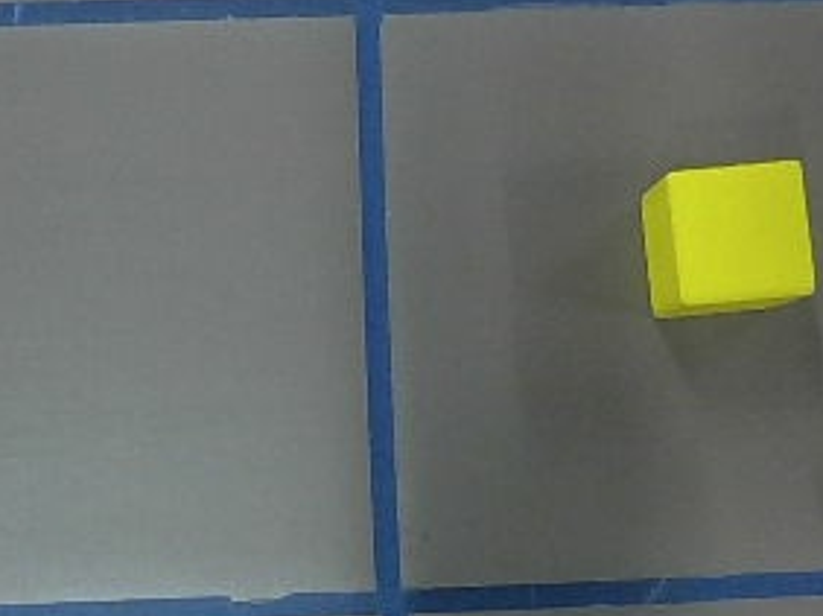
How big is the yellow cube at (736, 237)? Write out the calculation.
True size ≈ 6.0 cm
Edge pixels: (645, 247), (810, 230)
Size in pixels = √((810 − 645)² + (247 − 230)²) = 166 px
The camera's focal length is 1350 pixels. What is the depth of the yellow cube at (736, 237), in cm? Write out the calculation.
Distance = focal length × true size ÷ size in pixels = 1350 × 6.0 ÷ 166 = 48.8 cm
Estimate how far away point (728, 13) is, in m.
0.54
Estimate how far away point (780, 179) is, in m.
0.49
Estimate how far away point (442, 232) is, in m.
0.54
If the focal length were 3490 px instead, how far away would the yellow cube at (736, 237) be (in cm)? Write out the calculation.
Distance = focal length × true size ÷ size in pixels = 3490 × 6.0 ÷ 166 = 126.1 cm
